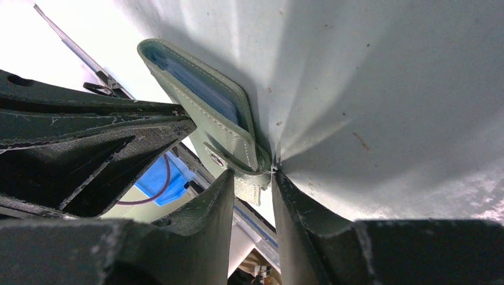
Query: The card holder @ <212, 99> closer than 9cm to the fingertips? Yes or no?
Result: yes
